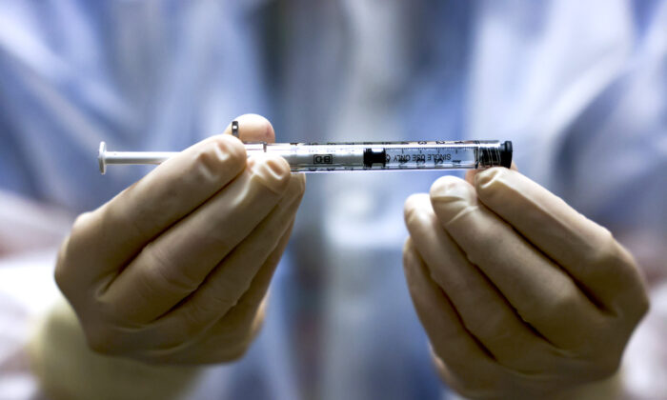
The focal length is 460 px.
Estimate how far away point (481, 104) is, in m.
0.174
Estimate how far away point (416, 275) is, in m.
0.145
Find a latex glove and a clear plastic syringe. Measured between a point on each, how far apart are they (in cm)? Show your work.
Latex glove: pixel (183, 252), depth ~ 12.0 cm
Clear plastic syringe: pixel (353, 154), depth ~ 13.2 cm
Gap across the image ~ 5.2 cm
Depth gap = 13.2 - 12.0 = 1.2 cm
Straight-line distance = sqrt(gap across the image**2 + depth gap**2) = sqrt(5.2**2 + 1.2**2) = 5.3 cm
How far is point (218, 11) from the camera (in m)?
0.172
